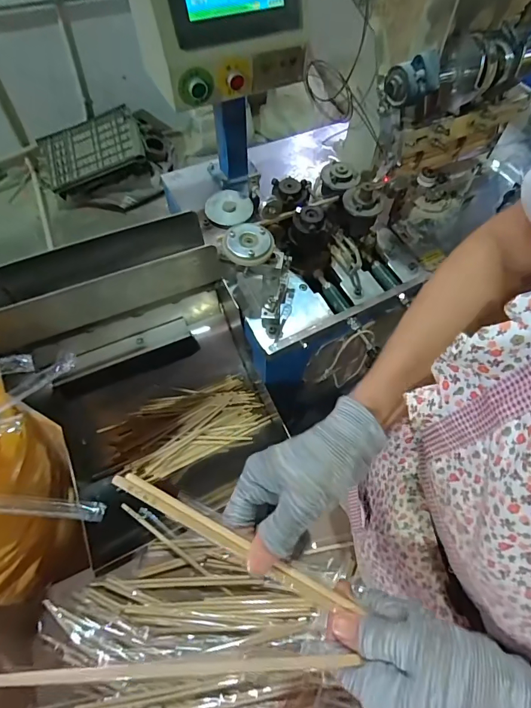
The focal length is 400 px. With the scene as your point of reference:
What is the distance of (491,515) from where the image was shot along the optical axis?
0.220m

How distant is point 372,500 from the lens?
386mm

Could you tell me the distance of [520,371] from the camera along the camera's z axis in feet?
0.669

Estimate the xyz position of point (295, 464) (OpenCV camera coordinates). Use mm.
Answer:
(23, 77, 287)

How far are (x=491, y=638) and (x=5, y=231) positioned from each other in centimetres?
193.5

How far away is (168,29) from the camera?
1.754 ft

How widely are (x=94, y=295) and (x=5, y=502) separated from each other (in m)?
0.319

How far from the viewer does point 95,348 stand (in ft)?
2.287

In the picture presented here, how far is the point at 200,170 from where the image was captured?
34.26 inches

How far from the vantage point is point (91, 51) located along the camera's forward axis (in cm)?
146.9

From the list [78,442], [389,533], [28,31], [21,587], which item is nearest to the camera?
[389,533]

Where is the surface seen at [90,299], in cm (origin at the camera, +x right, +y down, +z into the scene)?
(-27.5, -9.0, 64.6)

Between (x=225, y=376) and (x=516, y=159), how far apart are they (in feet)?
2.957

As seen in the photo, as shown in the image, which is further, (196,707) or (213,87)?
(213,87)

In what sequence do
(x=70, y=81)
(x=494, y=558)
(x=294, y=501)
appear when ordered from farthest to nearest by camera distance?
1. (x=70, y=81)
2. (x=294, y=501)
3. (x=494, y=558)

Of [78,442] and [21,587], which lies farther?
[78,442]

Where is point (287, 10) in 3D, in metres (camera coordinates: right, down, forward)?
(0.034, -0.532, 0.568)

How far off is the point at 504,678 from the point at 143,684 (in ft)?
1.661

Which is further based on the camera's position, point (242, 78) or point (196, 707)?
point (242, 78)

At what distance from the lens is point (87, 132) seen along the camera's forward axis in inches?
62.58

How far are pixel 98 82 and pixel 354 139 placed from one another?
4.282ft

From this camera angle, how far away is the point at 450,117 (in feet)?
2.036

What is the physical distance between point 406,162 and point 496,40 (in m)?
0.213
